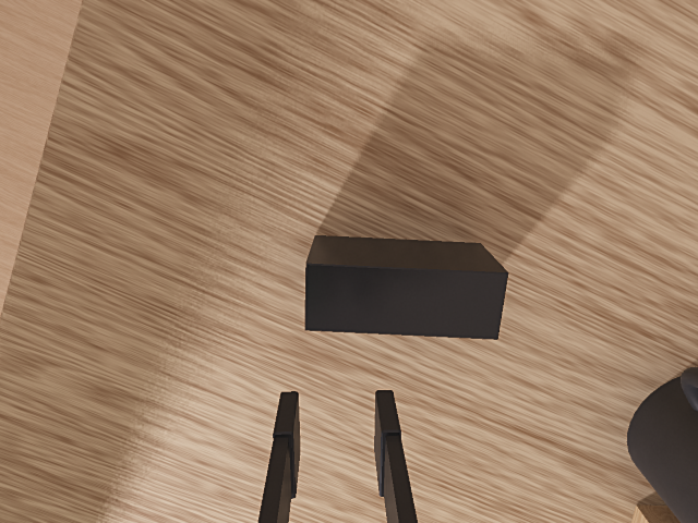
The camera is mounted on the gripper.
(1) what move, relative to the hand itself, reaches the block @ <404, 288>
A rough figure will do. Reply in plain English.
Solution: The fingertips need to go 3 centimeters right, 2 centimeters up and 6 centimeters forward.
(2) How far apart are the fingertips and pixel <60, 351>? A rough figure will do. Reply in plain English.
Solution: 20 centimeters from the fingertips.
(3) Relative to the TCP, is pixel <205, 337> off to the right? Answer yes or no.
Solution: no
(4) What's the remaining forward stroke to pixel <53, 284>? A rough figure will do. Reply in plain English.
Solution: Estimated 12 centimeters.
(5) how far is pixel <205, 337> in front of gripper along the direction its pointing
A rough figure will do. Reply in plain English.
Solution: That'd be 11 centimeters.
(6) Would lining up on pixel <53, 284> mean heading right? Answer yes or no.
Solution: no
